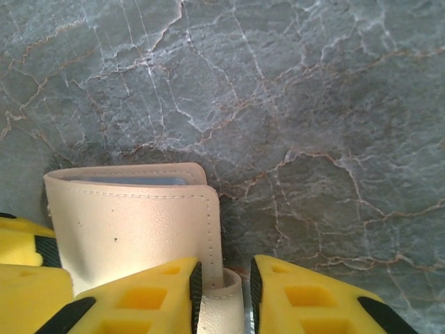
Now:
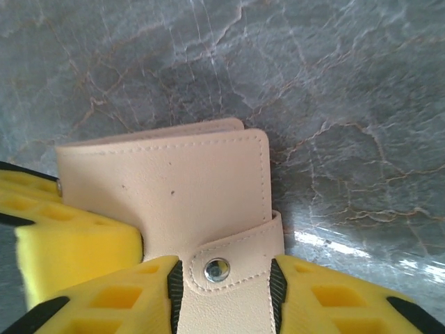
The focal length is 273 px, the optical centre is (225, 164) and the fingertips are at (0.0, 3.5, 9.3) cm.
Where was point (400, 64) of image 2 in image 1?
[378, 83]
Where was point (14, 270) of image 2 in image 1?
out of view
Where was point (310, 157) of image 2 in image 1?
[273, 193]
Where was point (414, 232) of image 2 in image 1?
[395, 282]
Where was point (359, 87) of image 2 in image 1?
[329, 109]
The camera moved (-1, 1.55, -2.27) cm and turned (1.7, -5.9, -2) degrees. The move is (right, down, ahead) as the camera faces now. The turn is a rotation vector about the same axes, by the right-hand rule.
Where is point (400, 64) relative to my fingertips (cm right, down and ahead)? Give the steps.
In image 1: (378, 83)
Lens distortion: small
Corrected for the turn = (378, 83) rotated by (-1.7, 5.9, 2) degrees = (419, 93)
Disparity in y = 93 - 64 = 29 px
Pixels from centre = 93 - 164 = -71 px
Depth = (focal length × move down - pixels from centre × move ahead) / disparity = (273 × 1.55 - (-71) × (-2.27)) / 29 = (423.15 - 161.17) / 29 = 261.98 / 29 = 9.0 cm
Right of the camera = (x - centre x) × depth / focal length = (400 - 225) × 9.0 / 273 = 5.8 cm
Down from the camera = (y - centre y) × depth / focal length = (64 - 164) × 9.0 / 273 = -3.3 cm
From the fingertips = (right, down, depth) - fingertips = (5.8, -3.3, 9.0) - (0.0, 3.5, 9.3) = (5.8, -6.8, -0.3) cm
Would closing now pinch that exact spot? no
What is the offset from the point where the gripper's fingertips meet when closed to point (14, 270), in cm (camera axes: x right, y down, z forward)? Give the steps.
In image 1: out of view, so can't triangulate
Depth ≈ 7.8 cm
Right of the camera = (x - centre x) × depth / focal length = (14 - 225) × 7.8 / 273 = -6.0 cm
Down from the camera = (y - centre y) × depth / focal length = (270 - 164) × 7.8 / 273 = 3.0 cm
From the fingertips = (right, down, depth) - fingertips = (-6.0, 3.0, 7.8) - (0.0, 3.5, 9.3) = (-6.0, -0.5, -1.5) cm
Would closing now pinch that exact spot? no
